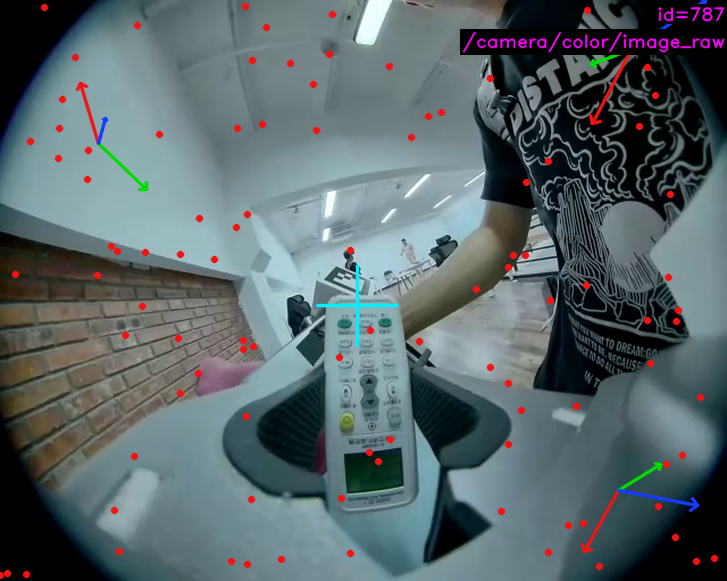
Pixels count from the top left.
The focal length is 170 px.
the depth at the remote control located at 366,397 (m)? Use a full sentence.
The camera sees the remote control located at 366,397 at a depth of 0.079 meters.
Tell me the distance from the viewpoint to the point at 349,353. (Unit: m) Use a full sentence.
Along the camera's viewing axis, the point at 349,353 is 0.089 meters out.
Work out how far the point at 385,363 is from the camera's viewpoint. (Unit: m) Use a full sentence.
The point at 385,363 sits 0.088 meters from the camera.
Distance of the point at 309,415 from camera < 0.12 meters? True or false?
True.
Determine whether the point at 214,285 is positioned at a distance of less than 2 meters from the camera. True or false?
True.
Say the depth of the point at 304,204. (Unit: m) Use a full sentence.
The camera is separated from the point at 304,204 by 3.263 meters.
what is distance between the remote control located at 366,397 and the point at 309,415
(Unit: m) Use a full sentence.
Between the remote control located at 366,397 and the point at 309,415, the distance is 0.030 meters.
